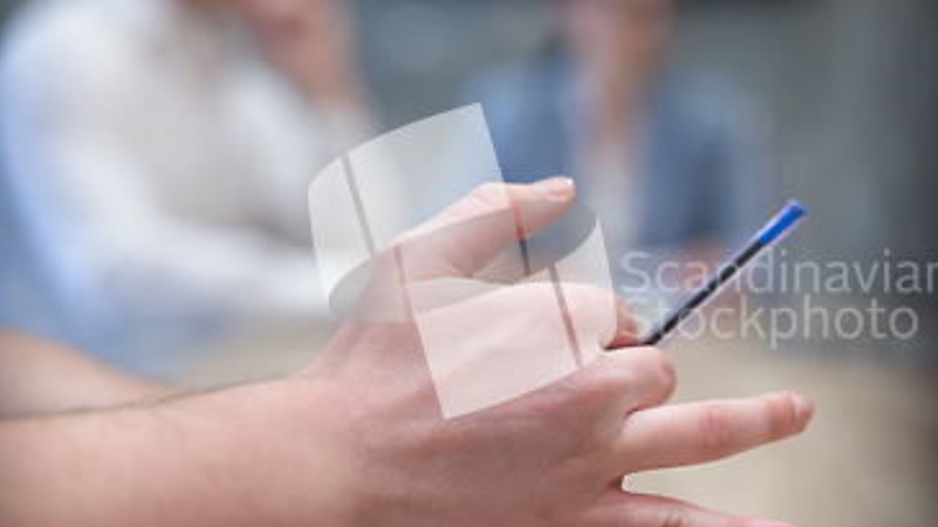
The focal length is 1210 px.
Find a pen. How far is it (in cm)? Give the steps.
Location: (725, 276)
Endpoints: (636, 345), (800, 206)
Size in the image = sqrt((800 - 636)^2 + (345 - 206)^2) = 215 px
Real size ≈ 7.0 cm
Depth = focal length * real size / size in the image = 1210 * 7.0 / 215 = 39.4 cm
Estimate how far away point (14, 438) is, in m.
0.311
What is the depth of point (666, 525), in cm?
37.1
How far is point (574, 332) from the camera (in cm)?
37.2
